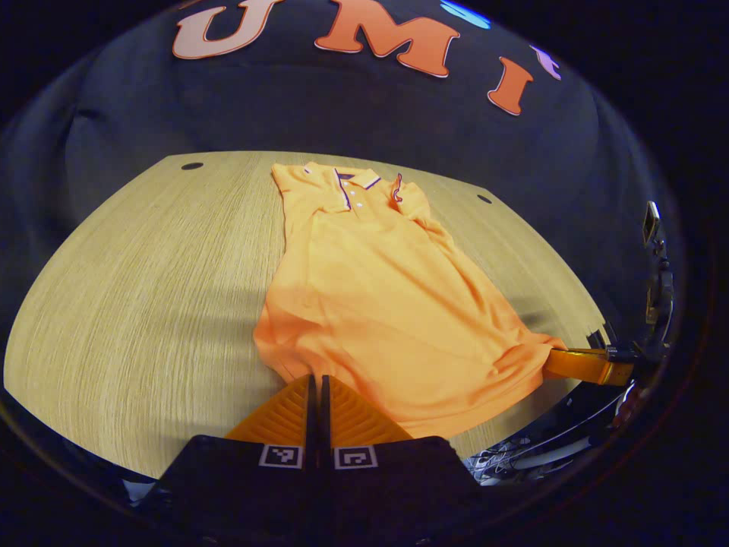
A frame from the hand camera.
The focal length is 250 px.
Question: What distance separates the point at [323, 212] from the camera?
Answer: Its depth is about 353 mm.

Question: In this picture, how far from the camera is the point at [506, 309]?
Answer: It's about 291 mm away.

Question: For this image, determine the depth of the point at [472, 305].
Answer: I'd estimate 281 mm.

